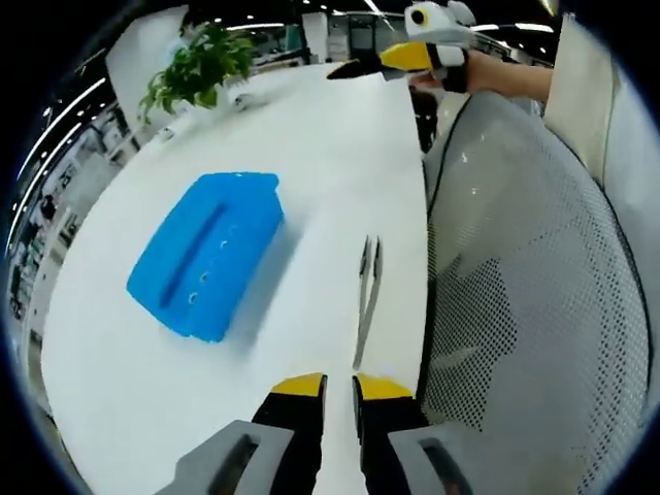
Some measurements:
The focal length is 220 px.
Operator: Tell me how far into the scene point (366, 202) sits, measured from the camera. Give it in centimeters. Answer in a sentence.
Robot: Point (366, 202) is at a depth of 23.8 cm.
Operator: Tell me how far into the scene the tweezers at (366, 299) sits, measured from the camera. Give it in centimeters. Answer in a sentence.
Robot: The tweezers at (366, 299) is at a depth of 18.2 cm.
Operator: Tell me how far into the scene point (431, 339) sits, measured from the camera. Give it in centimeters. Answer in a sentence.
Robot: Point (431, 339) is at a depth of 20.4 cm.
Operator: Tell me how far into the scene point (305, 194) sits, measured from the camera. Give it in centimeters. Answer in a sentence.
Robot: Point (305, 194) is at a depth of 25.2 cm.
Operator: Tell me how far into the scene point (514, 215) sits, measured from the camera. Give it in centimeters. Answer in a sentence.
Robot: Point (514, 215) is at a depth of 16.4 cm.
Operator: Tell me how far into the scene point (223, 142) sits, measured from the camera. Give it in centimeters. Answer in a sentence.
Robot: Point (223, 142) is at a depth of 36.9 cm.
